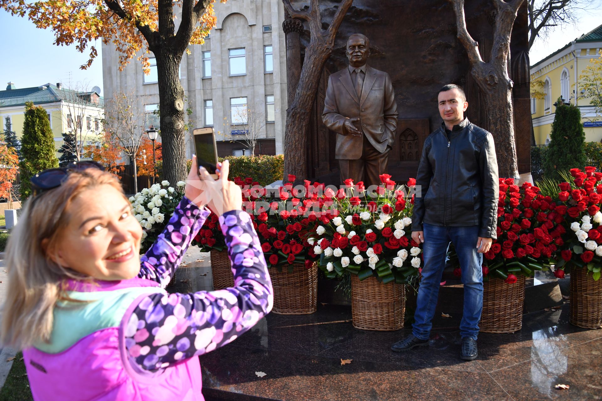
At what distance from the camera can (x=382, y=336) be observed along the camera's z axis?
429cm

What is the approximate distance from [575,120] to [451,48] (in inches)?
377

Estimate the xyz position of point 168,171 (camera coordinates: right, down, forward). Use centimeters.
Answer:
(-278, -61, 977)

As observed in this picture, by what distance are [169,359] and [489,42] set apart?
28.0 feet

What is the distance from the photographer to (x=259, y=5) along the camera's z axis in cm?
3020

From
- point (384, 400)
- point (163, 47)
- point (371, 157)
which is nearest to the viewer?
point (384, 400)

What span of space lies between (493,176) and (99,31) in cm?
1074

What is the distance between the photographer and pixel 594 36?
30203 mm

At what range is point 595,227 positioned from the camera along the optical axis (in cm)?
420

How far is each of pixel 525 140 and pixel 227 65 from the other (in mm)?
25990

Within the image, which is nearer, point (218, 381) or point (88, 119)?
point (218, 381)

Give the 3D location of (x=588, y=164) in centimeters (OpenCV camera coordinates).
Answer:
(1000, -124, 1619)

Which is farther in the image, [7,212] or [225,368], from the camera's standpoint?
[7,212]

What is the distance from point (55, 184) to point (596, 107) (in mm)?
30163

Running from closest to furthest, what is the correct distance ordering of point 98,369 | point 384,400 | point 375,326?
1. point 98,369
2. point 384,400
3. point 375,326

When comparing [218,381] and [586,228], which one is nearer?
[218,381]

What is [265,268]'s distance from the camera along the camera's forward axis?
140cm

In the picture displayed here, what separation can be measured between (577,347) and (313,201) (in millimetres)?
2655

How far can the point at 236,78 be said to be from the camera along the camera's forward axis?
102ft

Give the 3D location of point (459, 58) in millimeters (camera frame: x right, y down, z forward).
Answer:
(3105, -2791, 9148)

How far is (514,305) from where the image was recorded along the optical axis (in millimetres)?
4270

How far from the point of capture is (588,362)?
3.56 meters

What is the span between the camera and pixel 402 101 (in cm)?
959
